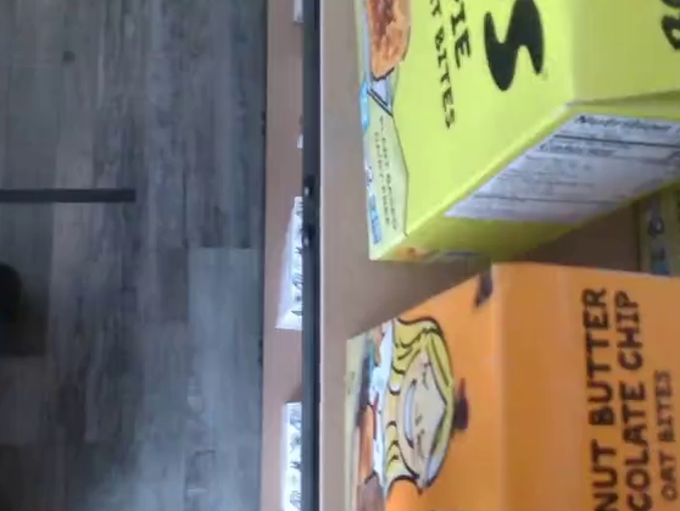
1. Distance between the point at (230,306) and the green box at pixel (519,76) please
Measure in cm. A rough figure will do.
Best guess: 85cm.
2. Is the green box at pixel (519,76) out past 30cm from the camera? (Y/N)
N
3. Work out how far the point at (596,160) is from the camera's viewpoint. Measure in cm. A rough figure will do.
I'd say 16cm.
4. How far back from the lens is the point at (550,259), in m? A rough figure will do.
It's 0.28m away.
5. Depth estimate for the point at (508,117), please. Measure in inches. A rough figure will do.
I'd estimate 6in.
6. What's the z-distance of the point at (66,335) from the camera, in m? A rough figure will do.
Roughly 0.94m.
